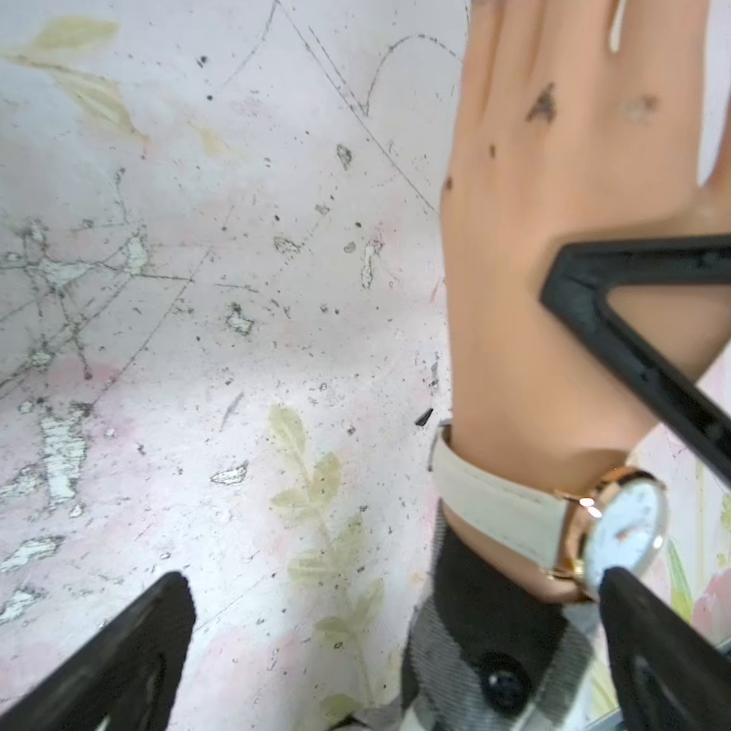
lateral gap from the jaws to the strap (centimetres) = right by 3.2
the watch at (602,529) from gripper fingertips (centimetres) = 5.7
the strap depth (from camera) (centimetres) = 11.7
